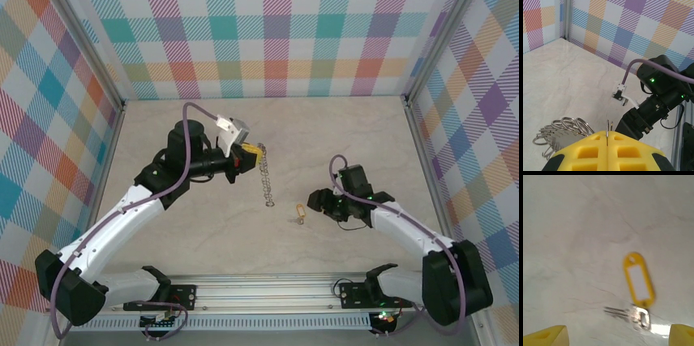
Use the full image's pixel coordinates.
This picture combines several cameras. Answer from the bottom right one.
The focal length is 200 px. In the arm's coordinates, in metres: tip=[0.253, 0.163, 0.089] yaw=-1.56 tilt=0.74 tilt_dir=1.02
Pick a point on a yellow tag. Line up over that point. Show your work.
Yellow tag: at (638, 279)
Going straight down, the gripper lands at: (679, 297)
Error right in the picture: about -0.036 m
Error up in the picture: about 0.010 m
Picture right, in the arm's axes = (cos(yaw), sin(yaw)) = (cos(-1.56), sin(-1.56)) = (0.011, -1.000)
Picture up, in the arm's axes = (-sin(yaw), cos(yaw)) = (1.000, 0.011)
Move = error right * picture right + error up * picture up = -0.036 * (0.011, -1.000) + 0.010 * (1.000, 0.011) = (0.010, 0.036) m
Goal = tip + move = (0.253, 0.163) + (0.010, 0.036) = (0.263, 0.199) m
Distance to move = sqrt(0.010^2 + 0.036^2) = 0.037 m
Lined up before the move (within 0.02 m)? 0.037 >= 0.02, so no
